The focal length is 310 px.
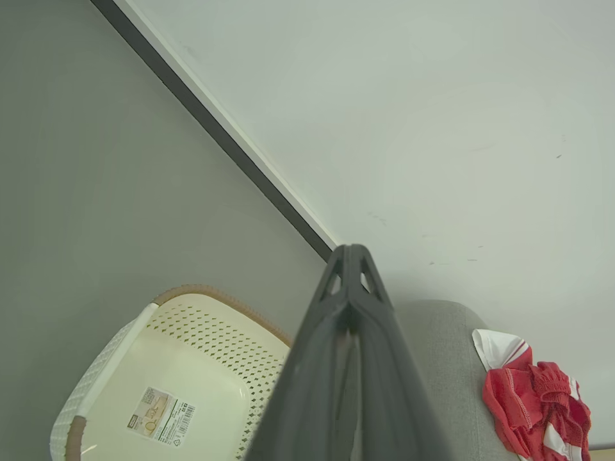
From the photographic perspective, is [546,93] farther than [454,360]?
No

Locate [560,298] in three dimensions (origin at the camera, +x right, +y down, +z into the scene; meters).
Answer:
(0.651, 0.173, 0.704)

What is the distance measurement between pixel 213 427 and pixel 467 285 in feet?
2.13

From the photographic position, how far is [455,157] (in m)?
0.58

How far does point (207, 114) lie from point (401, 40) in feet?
1.30

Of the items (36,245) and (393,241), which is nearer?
(36,245)

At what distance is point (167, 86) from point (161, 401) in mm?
562

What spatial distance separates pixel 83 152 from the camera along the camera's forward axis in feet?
1.67

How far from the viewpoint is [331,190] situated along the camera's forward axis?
69.6 cm

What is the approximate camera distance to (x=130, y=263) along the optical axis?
500mm

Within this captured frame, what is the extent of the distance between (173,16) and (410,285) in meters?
0.77

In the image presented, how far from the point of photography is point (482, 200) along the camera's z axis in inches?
24.24

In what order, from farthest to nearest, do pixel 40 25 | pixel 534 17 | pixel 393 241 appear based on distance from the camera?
pixel 393 241 → pixel 40 25 → pixel 534 17

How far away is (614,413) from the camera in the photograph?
93.9cm

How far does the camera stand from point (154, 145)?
60.7 centimetres

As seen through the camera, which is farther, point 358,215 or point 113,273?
point 358,215

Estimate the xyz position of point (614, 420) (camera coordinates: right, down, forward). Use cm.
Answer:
(117.1, 73.4, 96.6)

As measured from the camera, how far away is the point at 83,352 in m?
0.42

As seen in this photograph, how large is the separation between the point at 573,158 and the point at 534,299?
39.9 centimetres

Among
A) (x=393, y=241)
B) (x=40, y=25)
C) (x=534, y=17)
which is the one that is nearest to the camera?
(x=534, y=17)

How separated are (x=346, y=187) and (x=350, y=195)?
0.071ft

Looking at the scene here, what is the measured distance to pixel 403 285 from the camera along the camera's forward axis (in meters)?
0.81

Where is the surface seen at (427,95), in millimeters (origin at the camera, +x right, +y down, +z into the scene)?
(212, -239, 530)
